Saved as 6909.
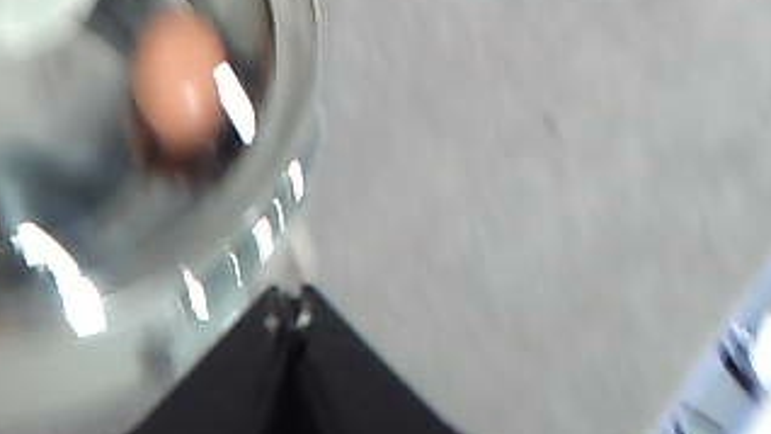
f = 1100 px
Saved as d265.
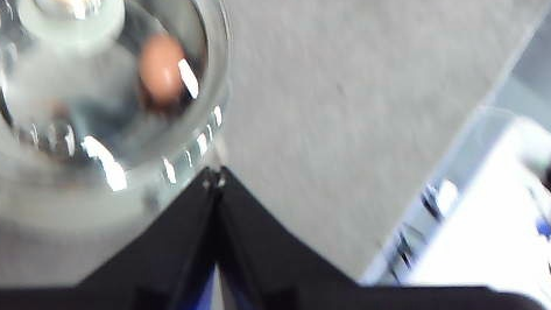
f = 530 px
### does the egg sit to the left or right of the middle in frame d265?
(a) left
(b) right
a

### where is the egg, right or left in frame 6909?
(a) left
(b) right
a

